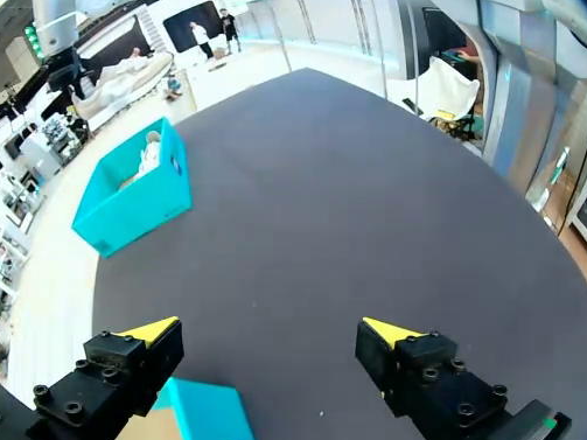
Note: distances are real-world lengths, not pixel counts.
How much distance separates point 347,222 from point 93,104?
0.635 metres

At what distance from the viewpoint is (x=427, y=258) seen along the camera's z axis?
34.4cm

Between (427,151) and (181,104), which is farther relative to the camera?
(181,104)

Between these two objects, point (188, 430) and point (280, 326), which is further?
point (280, 326)

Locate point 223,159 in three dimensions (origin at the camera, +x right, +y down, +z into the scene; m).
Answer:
(-0.190, -0.169, 0.647)

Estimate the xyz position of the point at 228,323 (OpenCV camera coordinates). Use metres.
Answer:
(-0.099, 0.161, 0.350)

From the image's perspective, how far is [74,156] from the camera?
14.926 feet

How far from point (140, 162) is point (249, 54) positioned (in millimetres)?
6200

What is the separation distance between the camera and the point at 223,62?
5444 mm

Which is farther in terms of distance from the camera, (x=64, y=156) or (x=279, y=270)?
(x=64, y=156)

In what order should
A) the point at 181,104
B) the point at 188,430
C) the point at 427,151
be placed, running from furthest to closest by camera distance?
1. the point at 181,104
2. the point at 427,151
3. the point at 188,430

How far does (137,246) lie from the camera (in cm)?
51.2

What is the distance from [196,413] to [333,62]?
422.0cm

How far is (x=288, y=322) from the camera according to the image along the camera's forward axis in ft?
1.093

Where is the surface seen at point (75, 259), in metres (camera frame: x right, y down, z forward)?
(-2.328, 0.409, 1.857)

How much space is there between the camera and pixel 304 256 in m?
0.400

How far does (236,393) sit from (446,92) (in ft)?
5.935

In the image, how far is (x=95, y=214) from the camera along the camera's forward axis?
429 millimetres

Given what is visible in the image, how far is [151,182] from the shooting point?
18.01 inches

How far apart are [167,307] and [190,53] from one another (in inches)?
308.29

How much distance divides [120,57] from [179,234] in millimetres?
7776

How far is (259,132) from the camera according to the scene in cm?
69.5

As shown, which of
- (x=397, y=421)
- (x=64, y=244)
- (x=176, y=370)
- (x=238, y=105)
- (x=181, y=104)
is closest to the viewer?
(x=397, y=421)
